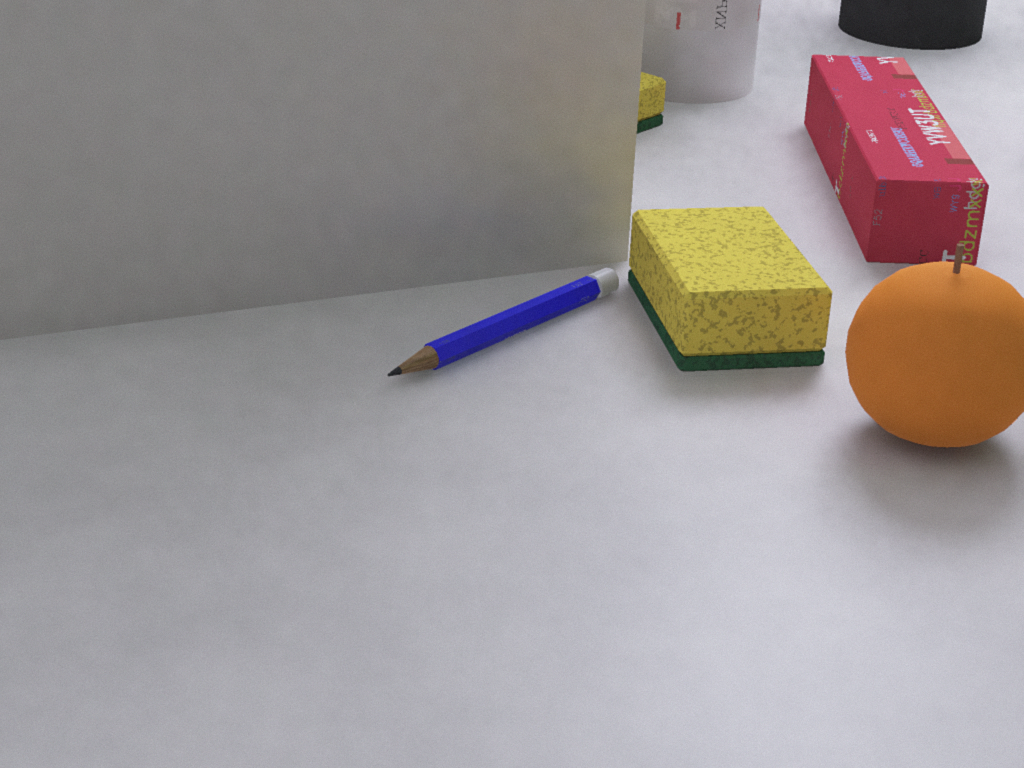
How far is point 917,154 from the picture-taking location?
2.673 ft

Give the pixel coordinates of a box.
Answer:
(893,161)

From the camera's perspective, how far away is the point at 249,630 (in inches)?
20.92

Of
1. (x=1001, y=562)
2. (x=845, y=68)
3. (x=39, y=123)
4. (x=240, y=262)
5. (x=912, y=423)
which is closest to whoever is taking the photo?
(x=1001, y=562)

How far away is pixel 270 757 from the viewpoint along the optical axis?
480 millimetres

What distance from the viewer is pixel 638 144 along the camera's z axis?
3.052 ft

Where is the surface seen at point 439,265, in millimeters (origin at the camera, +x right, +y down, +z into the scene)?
(-30, -49, 757)

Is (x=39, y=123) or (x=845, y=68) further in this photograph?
(x=845, y=68)

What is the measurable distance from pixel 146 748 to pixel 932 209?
446 millimetres

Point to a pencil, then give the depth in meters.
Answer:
[510,322], 0.711 meters

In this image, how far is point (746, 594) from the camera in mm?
558

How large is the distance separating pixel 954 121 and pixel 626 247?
0.28 metres

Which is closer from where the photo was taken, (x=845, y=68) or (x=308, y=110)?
(x=308, y=110)

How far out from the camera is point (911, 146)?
0.82 meters

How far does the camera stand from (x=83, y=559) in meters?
0.56

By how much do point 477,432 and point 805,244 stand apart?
236mm

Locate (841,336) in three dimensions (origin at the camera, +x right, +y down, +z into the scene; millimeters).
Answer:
(130, -19, 730)

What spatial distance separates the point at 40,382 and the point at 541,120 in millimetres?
225

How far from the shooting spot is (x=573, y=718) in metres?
0.50
